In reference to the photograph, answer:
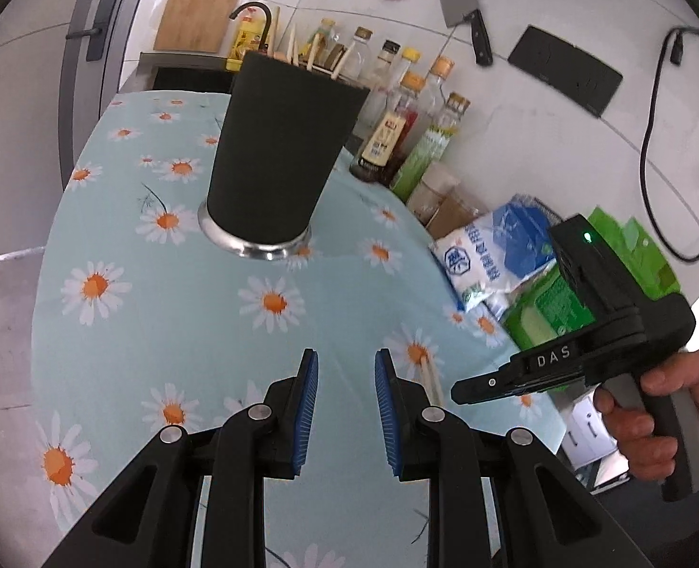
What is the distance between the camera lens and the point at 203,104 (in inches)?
18.23

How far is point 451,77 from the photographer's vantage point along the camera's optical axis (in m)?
0.403

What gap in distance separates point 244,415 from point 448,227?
38.4 centimetres

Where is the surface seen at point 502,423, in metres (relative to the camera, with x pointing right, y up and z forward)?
(0.152, -0.138, 0.239)

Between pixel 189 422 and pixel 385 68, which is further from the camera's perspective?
pixel 385 68

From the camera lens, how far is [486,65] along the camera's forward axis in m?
0.346

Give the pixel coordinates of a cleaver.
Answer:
(463, 13)

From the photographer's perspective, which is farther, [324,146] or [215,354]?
[324,146]

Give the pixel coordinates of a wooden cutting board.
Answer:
(199, 8)

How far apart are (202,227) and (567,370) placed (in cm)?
30.4

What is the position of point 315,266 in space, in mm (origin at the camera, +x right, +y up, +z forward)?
(-32, 17, 281)

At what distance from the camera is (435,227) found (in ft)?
1.363

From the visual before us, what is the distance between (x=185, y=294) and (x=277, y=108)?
150mm

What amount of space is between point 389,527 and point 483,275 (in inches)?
11.98

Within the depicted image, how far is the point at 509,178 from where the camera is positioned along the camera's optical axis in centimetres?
37.5

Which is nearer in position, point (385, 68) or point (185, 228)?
point (185, 228)

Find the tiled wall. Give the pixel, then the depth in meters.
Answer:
(560, 157), 0.304 meters

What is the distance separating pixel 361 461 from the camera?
16.9 cm

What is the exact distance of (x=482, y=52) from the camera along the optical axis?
1.082ft

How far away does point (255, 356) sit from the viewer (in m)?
0.191
